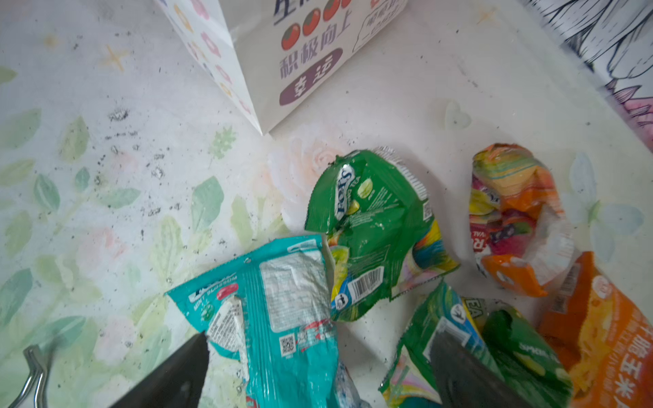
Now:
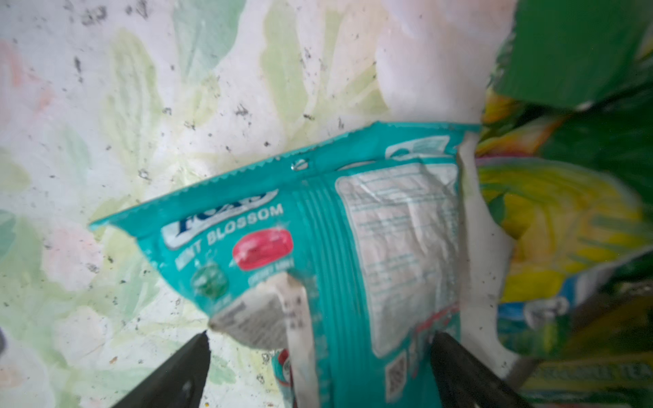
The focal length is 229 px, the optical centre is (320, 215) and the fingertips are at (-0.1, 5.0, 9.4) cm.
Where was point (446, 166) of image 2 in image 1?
[314, 252]
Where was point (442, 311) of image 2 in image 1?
[324, 321]
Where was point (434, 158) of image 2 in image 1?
[308, 249]
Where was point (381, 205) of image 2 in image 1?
[277, 270]
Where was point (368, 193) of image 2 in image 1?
[272, 266]
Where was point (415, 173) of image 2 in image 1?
[296, 256]
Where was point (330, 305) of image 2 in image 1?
[251, 308]
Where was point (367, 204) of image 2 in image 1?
[271, 271]
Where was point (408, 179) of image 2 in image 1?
[292, 259]
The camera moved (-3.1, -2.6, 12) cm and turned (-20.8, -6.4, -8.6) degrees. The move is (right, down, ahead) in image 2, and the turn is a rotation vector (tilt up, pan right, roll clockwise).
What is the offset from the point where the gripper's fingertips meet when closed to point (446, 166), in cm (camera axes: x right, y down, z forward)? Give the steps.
In image 1: (314, 252)
Lens distortion: small
With the camera's turn undone = (314, 252) rotated by (20.8, 6.4, 8.6) degrees = (341, 169)
Shift in x = 341 - 446 = -105 px
Pixels from centre = 341 - 320 = 21 px
Depth = (focal length * move right - pixels from centre * move ahead) / shift = (229 * (-3.1) - 21 * 12) / (-105) = (-709.9 - 252) / (-105) = -961.9 / (-105) = 9.2 cm
Right of the camera: about 5.1 cm
Down from the camera: about -1.8 cm
From the fingertips = (right, down, depth) - fingertips = (5.1, -1.8, 9.2) - (-0.1, 5.0, 9.4) = (5.2, -6.8, -0.2) cm
Would the fingertips close on that exact spot? no
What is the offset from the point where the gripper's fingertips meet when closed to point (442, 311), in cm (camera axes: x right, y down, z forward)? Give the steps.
In image 1: (324, 321)
Lens distortion: small
With the camera's turn undone = (324, 321) rotated by (20.8, 6.4, 8.6) degrees = (340, 233)
Shift in x = 340 - 442 = -102 px
Pixels from centre = 340 - 320 = 20 px
Depth = (focal length * move right - pixels from centre * move ahead) / shift = (229 * (-3.1) - 20 * 12) / (-102) = (-709.9 - 240) / (-102) = -949.9 / (-102) = 9.3 cm
Right of the camera: about 5.0 cm
Down from the camera: about 3.7 cm
From the fingertips = (right, down, depth) - fingertips = (5.0, 3.7, 9.3) - (-0.1, 5.0, 9.4) = (5.1, -1.3, -0.1) cm
Would the fingertips close on that exact spot? no
